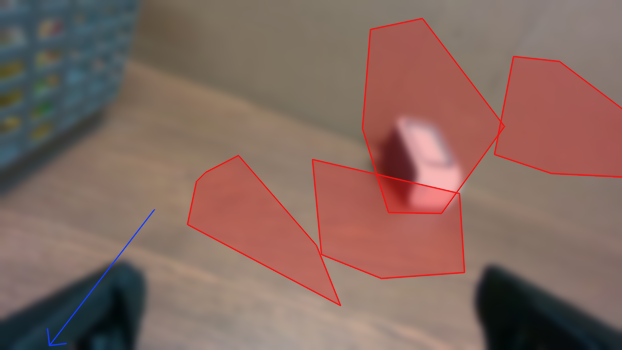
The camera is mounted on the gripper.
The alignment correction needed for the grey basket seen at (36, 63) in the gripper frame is 18.6 cm left and 2.8 cm up.
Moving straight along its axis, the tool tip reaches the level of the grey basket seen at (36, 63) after 17.2 cm.
